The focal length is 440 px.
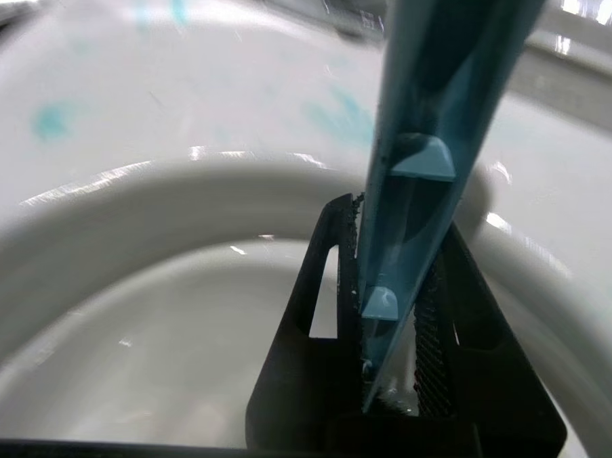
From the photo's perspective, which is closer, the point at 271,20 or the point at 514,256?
the point at 514,256

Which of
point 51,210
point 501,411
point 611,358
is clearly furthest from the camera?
point 51,210

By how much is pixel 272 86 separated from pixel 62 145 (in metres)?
0.084

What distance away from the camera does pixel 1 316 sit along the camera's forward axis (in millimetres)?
179

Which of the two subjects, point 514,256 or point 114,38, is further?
point 114,38

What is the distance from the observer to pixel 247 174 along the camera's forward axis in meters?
0.172

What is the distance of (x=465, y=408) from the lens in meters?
0.068

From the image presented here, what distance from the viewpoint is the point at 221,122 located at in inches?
6.97

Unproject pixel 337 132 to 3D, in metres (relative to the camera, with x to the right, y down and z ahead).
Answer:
(0.013, -0.037, 0.169)

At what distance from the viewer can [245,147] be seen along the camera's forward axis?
17.2 centimetres

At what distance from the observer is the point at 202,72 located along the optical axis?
0.188 m

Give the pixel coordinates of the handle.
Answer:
(421, 157)

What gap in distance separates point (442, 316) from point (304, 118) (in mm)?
111

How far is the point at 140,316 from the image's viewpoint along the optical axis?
20.6cm

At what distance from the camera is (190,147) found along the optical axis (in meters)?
0.174

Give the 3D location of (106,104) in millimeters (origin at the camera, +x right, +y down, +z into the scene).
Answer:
(-80, -50, 186)

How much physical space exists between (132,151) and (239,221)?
4.9 centimetres

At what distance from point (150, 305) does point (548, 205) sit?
17.1 cm
